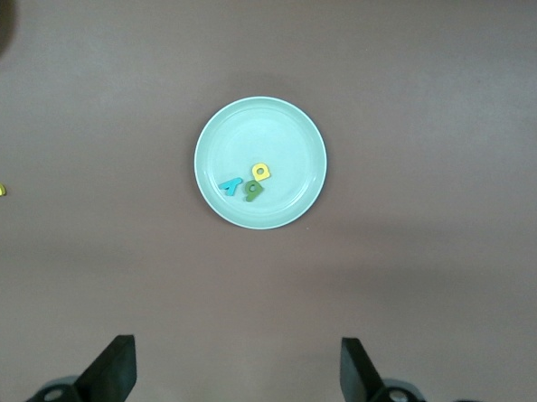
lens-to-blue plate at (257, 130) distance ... 0.533 meters
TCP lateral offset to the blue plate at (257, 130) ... right by 0.003 meters
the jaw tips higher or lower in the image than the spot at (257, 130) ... lower
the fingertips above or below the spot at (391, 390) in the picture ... above
